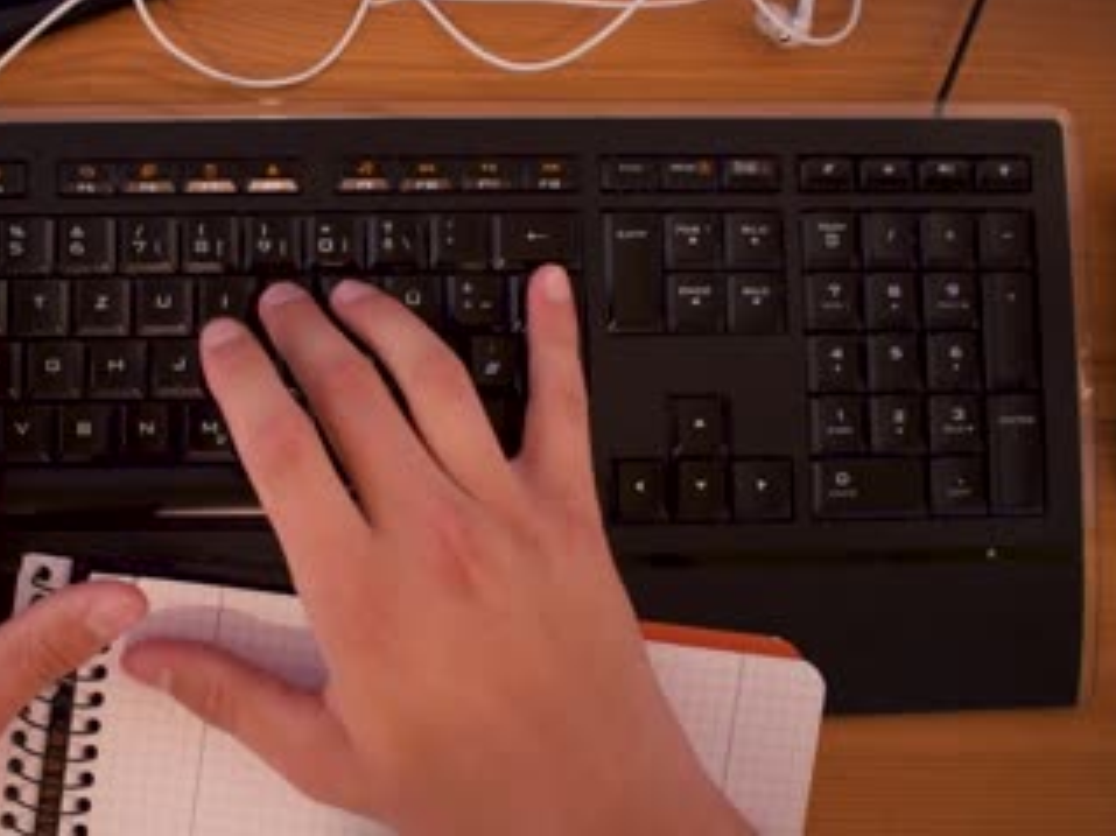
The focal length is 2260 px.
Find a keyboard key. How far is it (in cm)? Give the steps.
Location: (1016, 452)
Edge pixels: (1012, 397), (1019, 512)
Span in the image = √((1019 - 1012)² + (512 - 397)²) = 115 px
True span ≈ 3.6 cm
Depth = focal length × true span / span in the image = 2260 × 3.6 / 115 = 70.7 cm
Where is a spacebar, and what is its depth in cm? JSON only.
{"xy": [120, 491], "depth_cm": 69.9}
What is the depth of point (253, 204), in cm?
70.9
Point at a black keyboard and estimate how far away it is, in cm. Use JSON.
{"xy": [690, 267], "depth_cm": 71.2}
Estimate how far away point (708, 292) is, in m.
0.713
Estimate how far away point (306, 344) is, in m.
0.684
